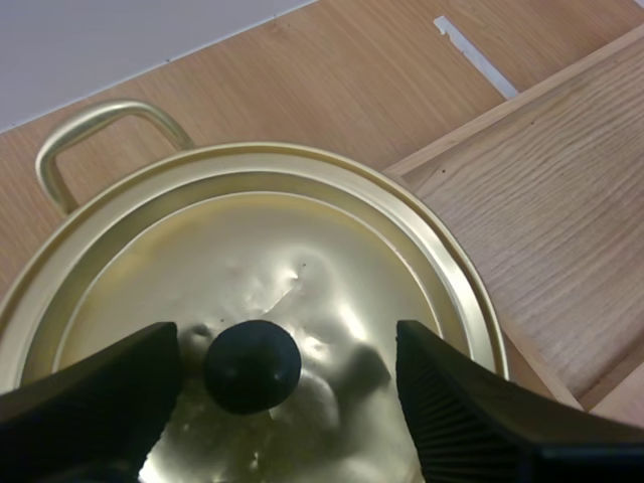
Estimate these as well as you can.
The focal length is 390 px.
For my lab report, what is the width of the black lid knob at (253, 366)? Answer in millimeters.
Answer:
30 millimeters.
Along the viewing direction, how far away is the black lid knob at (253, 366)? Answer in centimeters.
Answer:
12 centimeters.
